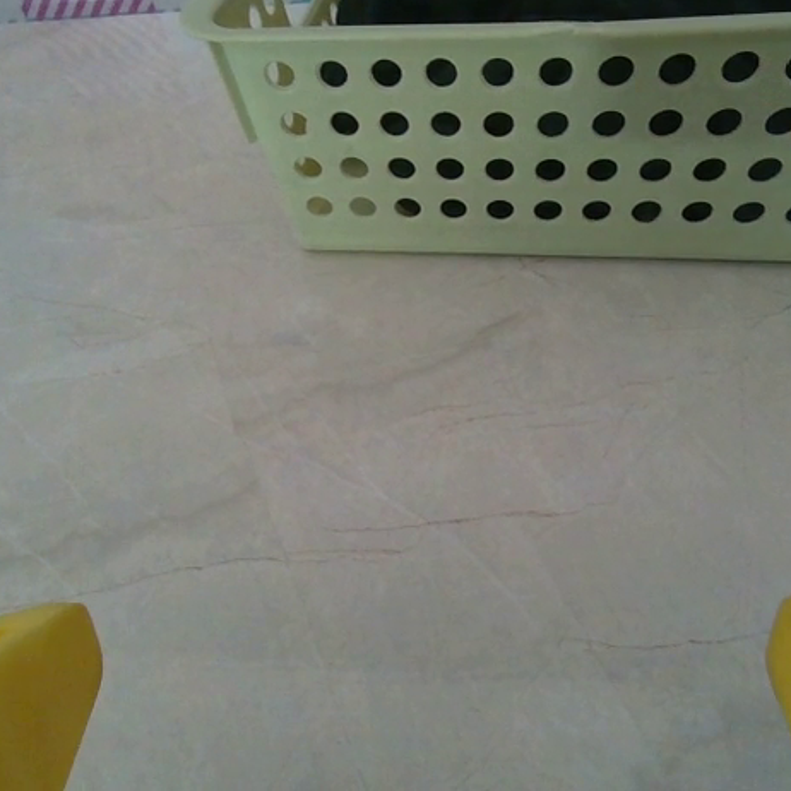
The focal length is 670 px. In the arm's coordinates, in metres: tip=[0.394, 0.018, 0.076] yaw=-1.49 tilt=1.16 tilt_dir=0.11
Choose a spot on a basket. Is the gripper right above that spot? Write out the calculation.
Basket: pixel (618, 142)
Spot straight below the gripper: (453, 741)
Offset right in the picture ≈ 0.052 m
Offset up in the picture ≈ 0.134 m
Picture right, in the arm's axes = (cos(yaw), sin(yaw)) = (cos(-1.49), sin(-1.49)) = (0.081, -0.997)
Picture up, in the arm's axes = (-sin(yaw), cos(yaw)) = (0.997, 0.081)
Move = offset right * picture right + offset up * picture up = 0.052 * (0.081, -0.997) + 0.134 * (0.997, 0.081) = (0.138, -0.041) m
Goal = tip + move = (0.394, 0.018) + (0.138, -0.041) = (0.532, -0.023) m
Length of the move = sqrt(0.138^2 + (-0.041)^2) = 0.144 m
Lined up (within 0.02 m)? 0.144 >= 0.02, so no
